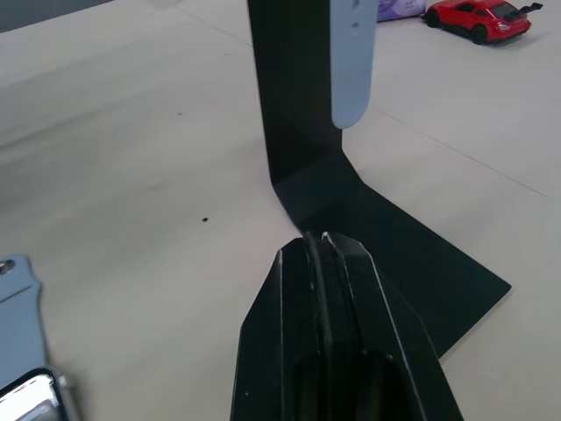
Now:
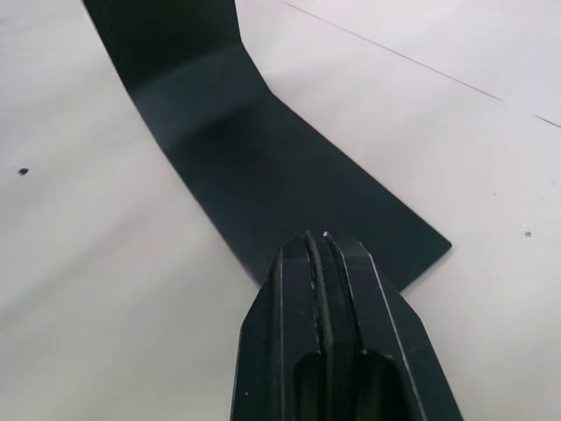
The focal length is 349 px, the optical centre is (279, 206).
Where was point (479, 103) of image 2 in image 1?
[530, 195]
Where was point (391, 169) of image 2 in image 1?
[460, 238]
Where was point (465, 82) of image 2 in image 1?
[519, 178]
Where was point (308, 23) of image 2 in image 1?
[396, 128]
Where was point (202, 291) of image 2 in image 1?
hidden
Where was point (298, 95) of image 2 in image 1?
[391, 181]
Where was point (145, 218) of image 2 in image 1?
hidden
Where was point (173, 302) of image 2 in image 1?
hidden
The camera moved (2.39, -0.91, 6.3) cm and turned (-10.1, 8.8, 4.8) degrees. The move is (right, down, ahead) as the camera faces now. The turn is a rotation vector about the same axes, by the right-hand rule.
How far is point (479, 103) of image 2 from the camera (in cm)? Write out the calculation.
Same point in image 1: (530, 195)
Lens distortion: small
Without the rotation = (530, 195) rotated by (10.1, -8.8, -4.8) degrees = (457, 119)
Parallax in x = 457 - 479 = -22 px
Pixels from centre = 457 - 279 = 178 px
Depth = (focal length × move right - pixels from centre × move ahead) / parallax = (349 × 2.39 - 178 × 6.3) / (-22) = (834.11 - 1121.4) / (-22) = -287.29 / (-22) = 13.1 cm
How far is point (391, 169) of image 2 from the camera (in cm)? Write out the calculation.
Same point in image 1: (460, 238)
Lens distortion: small
Without the rotation = (460, 238) rotated by (10.1, -8.8, -4.8) degrees = (396, 164)
Parallax in x = 396 - 391 = 5 px, too small to triangulate
Depth ≈ 12.4 cm
